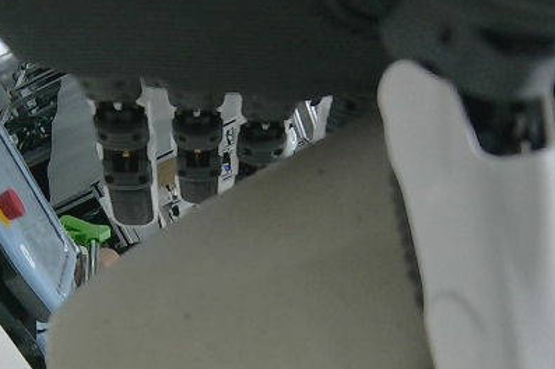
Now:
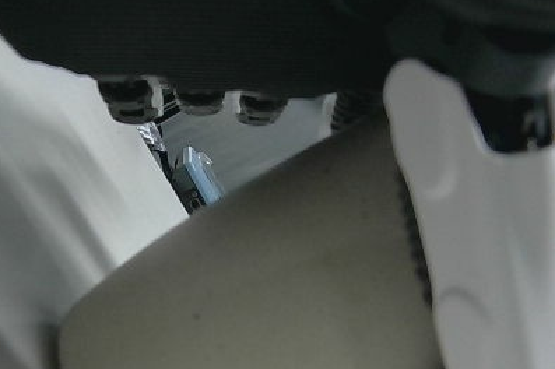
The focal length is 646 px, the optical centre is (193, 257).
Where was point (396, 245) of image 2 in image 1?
moved
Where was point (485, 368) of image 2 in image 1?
moved
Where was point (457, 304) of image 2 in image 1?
moved
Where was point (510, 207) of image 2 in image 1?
moved
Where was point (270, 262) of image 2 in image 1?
moved
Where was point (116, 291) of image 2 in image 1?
moved
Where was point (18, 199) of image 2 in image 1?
out of view
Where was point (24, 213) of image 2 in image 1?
out of view
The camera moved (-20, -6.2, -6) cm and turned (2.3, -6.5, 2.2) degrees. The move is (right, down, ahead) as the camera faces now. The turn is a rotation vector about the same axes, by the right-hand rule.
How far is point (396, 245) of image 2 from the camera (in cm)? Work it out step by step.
Same point in image 1: it moved, so can't triangulate
Depth by eye ≈ 10.4 cm
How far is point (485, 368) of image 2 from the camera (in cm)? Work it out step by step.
Same point in image 1: it moved, so can't triangulate
Depth by eye ≈ 8.1 cm
